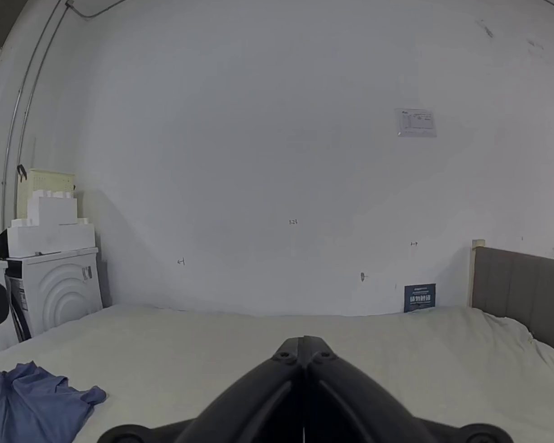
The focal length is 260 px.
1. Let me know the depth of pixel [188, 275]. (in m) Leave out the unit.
1.37
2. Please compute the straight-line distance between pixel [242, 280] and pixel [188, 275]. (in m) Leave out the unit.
0.33
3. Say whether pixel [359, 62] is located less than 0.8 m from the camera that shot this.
no
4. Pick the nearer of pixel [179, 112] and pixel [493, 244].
pixel [493, 244]
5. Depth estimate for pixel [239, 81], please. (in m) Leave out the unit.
1.35
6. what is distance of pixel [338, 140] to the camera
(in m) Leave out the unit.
1.24
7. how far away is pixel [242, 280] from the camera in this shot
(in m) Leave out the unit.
1.31
